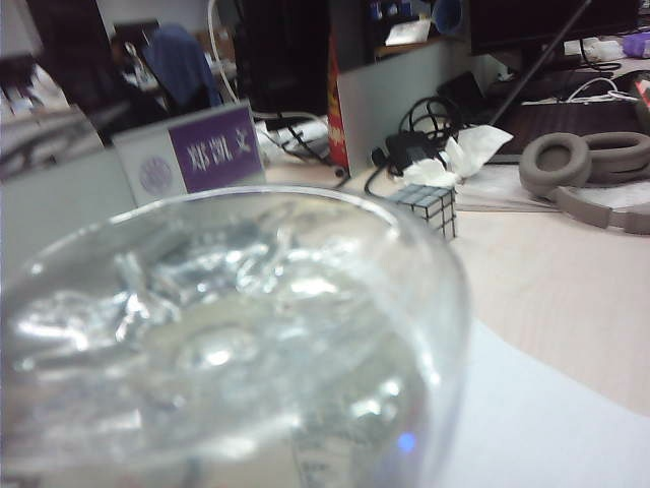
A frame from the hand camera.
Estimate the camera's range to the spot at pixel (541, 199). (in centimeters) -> 56.6 cm
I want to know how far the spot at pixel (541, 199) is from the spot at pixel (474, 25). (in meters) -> 0.598 m
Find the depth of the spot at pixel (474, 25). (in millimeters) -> 994 mm
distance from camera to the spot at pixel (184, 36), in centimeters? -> 300.7 cm
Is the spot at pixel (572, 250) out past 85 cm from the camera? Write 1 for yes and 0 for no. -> 0
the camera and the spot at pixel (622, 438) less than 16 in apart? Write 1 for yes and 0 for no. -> 1
